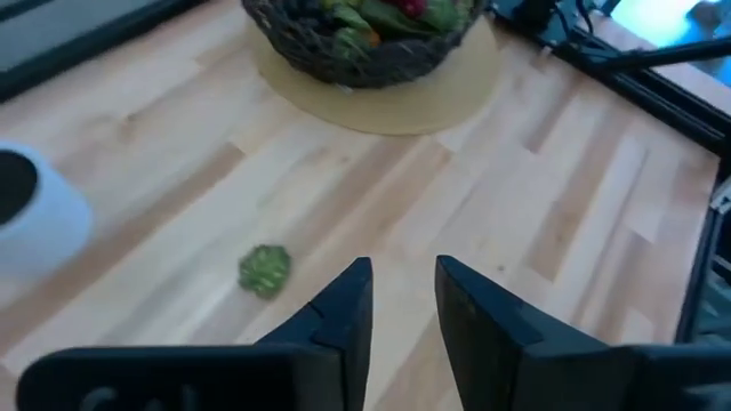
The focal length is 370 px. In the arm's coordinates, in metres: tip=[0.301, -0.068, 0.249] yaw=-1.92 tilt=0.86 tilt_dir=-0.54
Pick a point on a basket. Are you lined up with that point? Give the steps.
Basket: pixel (400, 61)
Where the gripper would land if lowered straight down: (319, 362)
Offset right in the image ≈ 0.061 m
Offset up in the image ≈ 0.305 m
Image right, in the arm's axes = (cos(yaw), sin(yaw)) = (cos(-1.92), sin(-1.92)) = (-0.342, -0.940)
Image up, in the arm's axes = (-sin(yaw), cos(yaw)) = (0.940, -0.342)
Move = offset right × image right + offset up × image up = 0.061 × (-0.342, -0.940) + 0.305 × (0.940, -0.342) = (0.266, -0.162) m
Goal = tip + move = (0.301, -0.068) + (0.266, -0.162) = (0.567, -0.230) m
Distance to move = √(0.266² + (-0.162)²) = 0.311 m
Lined up (within 0.02 m)? 0.311 ≥ 0.02, so no
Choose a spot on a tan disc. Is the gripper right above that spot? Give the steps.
Tan disc: pixel (417, 107)
Where the gripper would land if lowered straight down: (319, 362)
Offset right in the image ≈ 0.109 m
Offset up in the image ≈ 0.317 m
Image right, in the arm's axes = (cos(yaw), sin(yaw)) = (cos(-1.92), sin(-1.92)) = (-0.342, -0.940)
Image up, in the arm's axes = (-sin(yaw), cos(yaw)) = (0.940, -0.342)
Move = offset right × image right + offset up × image up = 0.109 × (-0.342, -0.940) + 0.317 × (0.940, -0.342) = (0.261, -0.211) m
Goal = tip + move = (0.301, -0.068) + (0.261, -0.211) = (0.562, -0.279) m
Distance to move = √(0.261² + (-0.211)²) = 0.336 m
Lined up (within 0.02 m)? 0.336 ≥ 0.02, so no
